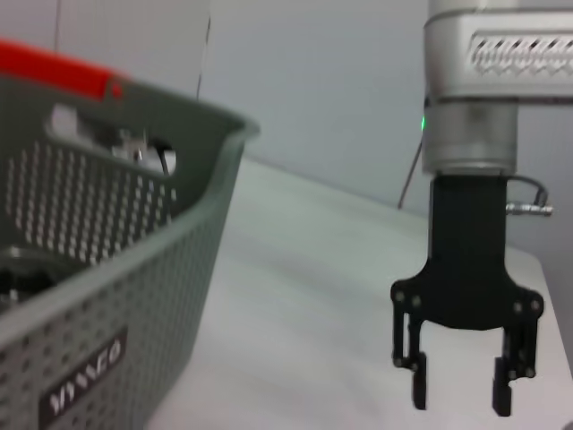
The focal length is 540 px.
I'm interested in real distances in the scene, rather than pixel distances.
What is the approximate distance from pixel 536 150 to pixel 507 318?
549 mm

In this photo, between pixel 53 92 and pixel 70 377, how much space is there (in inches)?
10.31

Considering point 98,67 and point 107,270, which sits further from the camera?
point 98,67

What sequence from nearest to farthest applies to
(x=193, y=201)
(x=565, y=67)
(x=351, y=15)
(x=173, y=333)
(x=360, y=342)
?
(x=565, y=67), (x=173, y=333), (x=193, y=201), (x=360, y=342), (x=351, y=15)

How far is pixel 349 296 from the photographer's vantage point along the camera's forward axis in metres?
0.564

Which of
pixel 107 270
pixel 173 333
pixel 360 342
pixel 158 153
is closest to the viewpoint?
pixel 107 270

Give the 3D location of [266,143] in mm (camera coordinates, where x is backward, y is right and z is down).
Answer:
(-919, -24, -127)

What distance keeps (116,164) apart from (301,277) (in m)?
0.239

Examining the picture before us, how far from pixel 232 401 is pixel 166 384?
2.21 inches

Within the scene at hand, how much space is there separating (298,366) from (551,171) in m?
0.544

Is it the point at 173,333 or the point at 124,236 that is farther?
the point at 124,236

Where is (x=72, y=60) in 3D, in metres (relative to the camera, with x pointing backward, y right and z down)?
(-0.407, -0.154, -0.117)

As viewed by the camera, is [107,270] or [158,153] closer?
[107,270]

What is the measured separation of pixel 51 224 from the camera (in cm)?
44.7

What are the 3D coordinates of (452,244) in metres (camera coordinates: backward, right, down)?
(-0.319, 0.100, 0.015)

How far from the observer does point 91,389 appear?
245 mm

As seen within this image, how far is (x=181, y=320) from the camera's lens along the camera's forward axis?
0.336m

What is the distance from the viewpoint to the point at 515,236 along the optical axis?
0.829m

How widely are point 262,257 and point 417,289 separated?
29.2 cm

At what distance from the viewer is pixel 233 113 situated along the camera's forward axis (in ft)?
1.208

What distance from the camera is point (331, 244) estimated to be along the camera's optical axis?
26.52 inches

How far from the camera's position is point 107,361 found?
0.251 meters

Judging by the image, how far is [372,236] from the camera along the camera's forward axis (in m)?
0.728
